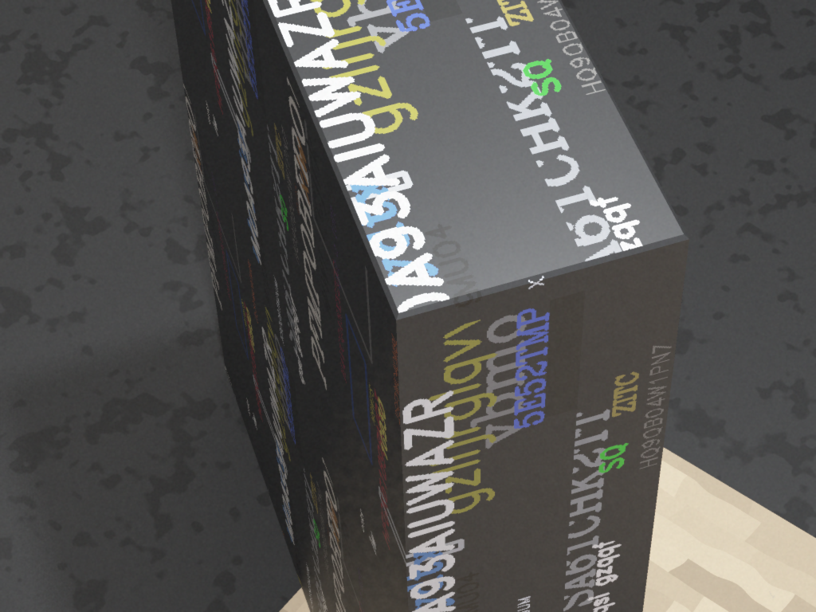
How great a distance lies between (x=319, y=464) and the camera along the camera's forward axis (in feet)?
1.771

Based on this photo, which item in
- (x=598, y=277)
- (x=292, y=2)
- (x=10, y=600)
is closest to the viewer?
(x=598, y=277)

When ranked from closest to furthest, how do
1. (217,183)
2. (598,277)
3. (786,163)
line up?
(598,277), (217,183), (786,163)

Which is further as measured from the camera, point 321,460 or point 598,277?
point 321,460

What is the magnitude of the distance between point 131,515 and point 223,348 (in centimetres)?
6.2

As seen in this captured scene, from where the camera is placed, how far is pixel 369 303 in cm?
40.4

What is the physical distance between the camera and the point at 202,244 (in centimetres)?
74.9

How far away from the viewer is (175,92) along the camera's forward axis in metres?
0.793

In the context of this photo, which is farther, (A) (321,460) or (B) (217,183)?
(B) (217,183)

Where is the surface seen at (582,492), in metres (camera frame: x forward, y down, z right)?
(0.446, 0.038, 0.035)

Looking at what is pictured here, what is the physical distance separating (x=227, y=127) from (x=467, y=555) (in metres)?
0.142

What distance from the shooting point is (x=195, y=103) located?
59.3cm

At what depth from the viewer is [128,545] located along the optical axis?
676mm

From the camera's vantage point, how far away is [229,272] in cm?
62.3

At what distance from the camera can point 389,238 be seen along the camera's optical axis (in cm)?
39.2

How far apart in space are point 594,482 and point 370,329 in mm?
64

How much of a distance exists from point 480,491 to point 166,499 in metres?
0.269

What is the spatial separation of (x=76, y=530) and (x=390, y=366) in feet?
0.994

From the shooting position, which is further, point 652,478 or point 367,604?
point 367,604

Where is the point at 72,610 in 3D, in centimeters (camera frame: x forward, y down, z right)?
(66.2, 9.2, -10.1)

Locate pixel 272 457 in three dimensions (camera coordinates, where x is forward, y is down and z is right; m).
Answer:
(0.644, 0.045, -0.040)

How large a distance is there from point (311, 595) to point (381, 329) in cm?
25.9

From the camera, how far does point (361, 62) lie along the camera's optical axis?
41.8cm
